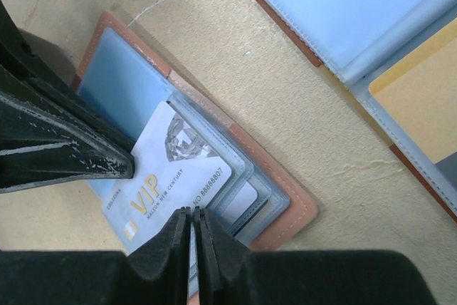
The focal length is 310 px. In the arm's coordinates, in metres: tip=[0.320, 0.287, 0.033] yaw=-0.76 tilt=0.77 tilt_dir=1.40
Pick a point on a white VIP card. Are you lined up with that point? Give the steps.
White VIP card: at (182, 174)
Going straight down, the gripper lands at: (199, 198)
Error right in the image ≈ -0.010 m
Error up in the image ≈ 0.010 m
Image right, in the arm's axes = (cos(yaw), sin(yaw)) = (cos(-0.76), sin(-0.76)) = (0.725, -0.689)
Image up, in the arm's axes = (-sin(yaw), cos(yaw)) = (0.689, 0.725)
Move = error right × image right + error up × image up = -0.010 × (0.725, -0.689) + 0.010 × (0.689, 0.725) = (0.000, 0.014) m
New position = tip + move = (0.320, 0.287) + (0.000, 0.014) = (0.320, 0.301) m
Length of the move = √(0.000² + 0.014²) = 0.014 m
Lined up (within 0.02 m)? 0.014 < 0.02, so yes
